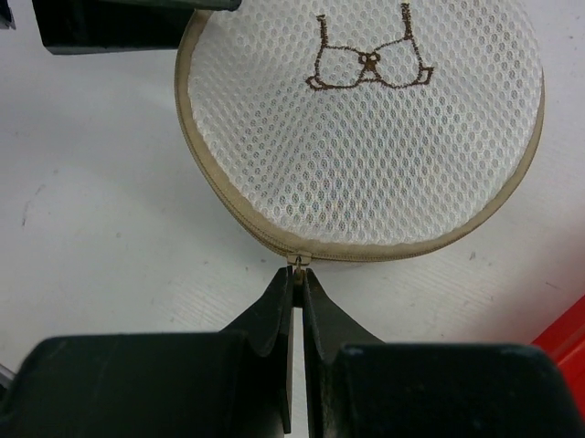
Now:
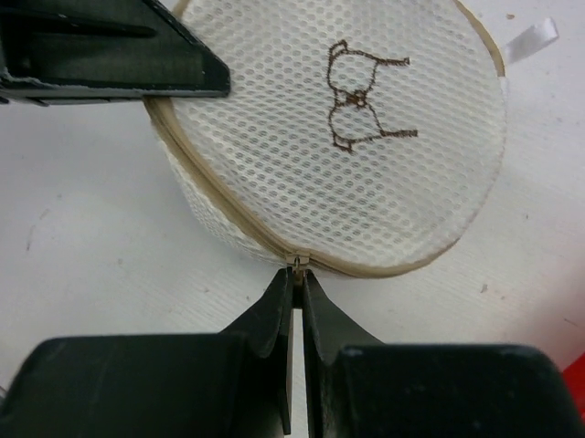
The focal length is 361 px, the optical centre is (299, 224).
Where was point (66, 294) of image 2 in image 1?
[63, 268]
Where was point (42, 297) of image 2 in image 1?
[38, 272]
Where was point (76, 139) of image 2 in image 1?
[71, 115]
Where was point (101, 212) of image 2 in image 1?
[99, 187]
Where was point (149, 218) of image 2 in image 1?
[147, 193]
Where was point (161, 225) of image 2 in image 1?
[159, 200]
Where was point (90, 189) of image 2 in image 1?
[86, 165]
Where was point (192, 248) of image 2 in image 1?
[190, 221]
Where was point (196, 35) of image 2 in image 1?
out of view
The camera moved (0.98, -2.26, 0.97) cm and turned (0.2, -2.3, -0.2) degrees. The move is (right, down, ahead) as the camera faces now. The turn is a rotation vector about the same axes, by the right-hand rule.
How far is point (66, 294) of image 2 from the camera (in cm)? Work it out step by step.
Match in image 1: (63, 268)
Lens distortion: small
Without the rotation = (63, 268) rotated by (-0.2, 2.3, 0.2) degrees = (83, 267)
Shift in y = 267 − 294 = -27 px
Pixels from centre = 267 − 224 = 43 px
Depth = (focal length × move down − pixels from centre × move ahead) ÷ shift = (361 × (-2.26) − 43 × 0.97) ÷ (-27) = (-815.86 − 41.71) ÷ (-27) = -857.57 ÷ (-27) = 31.8 cm
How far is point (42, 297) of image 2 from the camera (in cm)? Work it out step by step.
Match in image 1: (38, 272)
Lens distortion: small
Without the rotation = (38, 272) rotated by (-0.2, 2.3, 0.2) degrees = (59, 271)
Shift in y = 271 − 297 = -26 px
Pixels from centre = 271 − 224 = 47 px
Depth = (focal length × move down − pixels from centre × move ahead) ÷ shift = (361 × (-2.26) − 47 × 0.97) ÷ (-26) = (-815.86 − 45.59) ÷ (-26) = -861.45 ÷ (-26) = 33.1 cm
